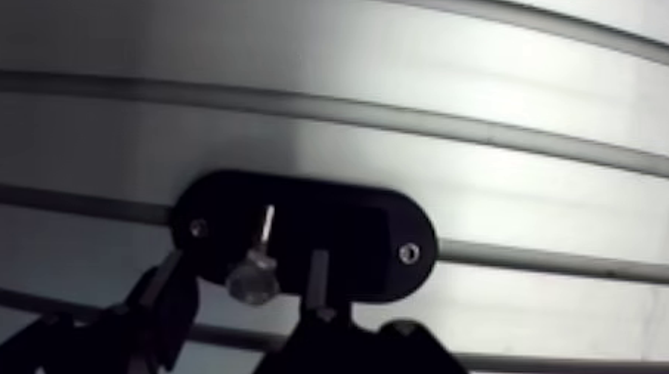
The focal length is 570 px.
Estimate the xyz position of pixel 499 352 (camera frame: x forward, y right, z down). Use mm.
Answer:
(237, 74, 73)

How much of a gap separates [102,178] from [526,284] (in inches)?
7.28

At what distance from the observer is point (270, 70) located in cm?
21.4

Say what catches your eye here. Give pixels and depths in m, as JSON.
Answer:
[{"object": "small screw", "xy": [411, 253], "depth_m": 0.218}]

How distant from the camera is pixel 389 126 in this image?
8.83 inches

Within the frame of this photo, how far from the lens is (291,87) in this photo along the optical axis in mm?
215

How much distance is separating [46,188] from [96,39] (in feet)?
0.220

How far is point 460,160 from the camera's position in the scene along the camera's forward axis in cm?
22.2

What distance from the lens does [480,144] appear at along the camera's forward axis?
0.222 m

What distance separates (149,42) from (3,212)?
0.102 metres

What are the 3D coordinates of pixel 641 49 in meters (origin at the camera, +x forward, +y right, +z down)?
(0.220, 0.136, -0.063)

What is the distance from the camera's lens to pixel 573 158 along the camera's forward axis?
0.735 ft

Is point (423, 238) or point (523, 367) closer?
point (423, 238)

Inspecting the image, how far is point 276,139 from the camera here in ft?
0.721

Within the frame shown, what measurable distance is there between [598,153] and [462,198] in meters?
0.067

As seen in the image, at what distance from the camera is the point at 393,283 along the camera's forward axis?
0.219m

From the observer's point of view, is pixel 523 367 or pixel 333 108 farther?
pixel 523 367
